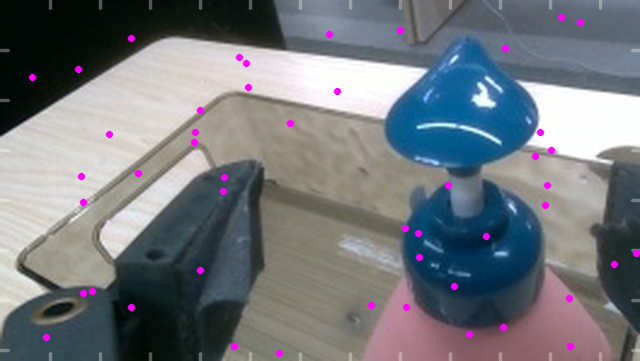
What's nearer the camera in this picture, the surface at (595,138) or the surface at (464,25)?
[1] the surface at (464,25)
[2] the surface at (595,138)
[2]
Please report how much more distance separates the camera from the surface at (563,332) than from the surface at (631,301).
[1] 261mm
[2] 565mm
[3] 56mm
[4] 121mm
[3]
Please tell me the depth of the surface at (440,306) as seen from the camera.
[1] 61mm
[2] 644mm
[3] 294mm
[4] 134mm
[4]
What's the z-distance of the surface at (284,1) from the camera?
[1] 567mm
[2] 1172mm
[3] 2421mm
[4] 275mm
[3]
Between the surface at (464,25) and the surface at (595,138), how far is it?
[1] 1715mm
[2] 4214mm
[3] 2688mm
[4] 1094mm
[1]
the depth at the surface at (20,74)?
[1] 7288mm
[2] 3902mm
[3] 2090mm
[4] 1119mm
[4]
